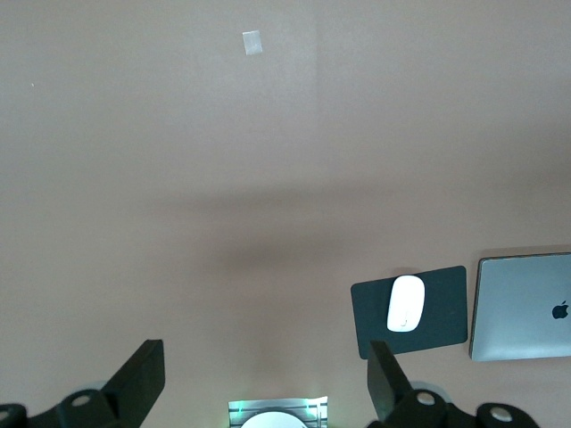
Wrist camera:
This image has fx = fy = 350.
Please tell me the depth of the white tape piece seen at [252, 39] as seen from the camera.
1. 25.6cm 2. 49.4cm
2.
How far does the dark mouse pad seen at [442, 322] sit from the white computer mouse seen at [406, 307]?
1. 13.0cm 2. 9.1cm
2.
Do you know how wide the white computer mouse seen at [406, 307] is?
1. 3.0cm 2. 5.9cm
2.
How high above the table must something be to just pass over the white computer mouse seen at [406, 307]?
1.8cm
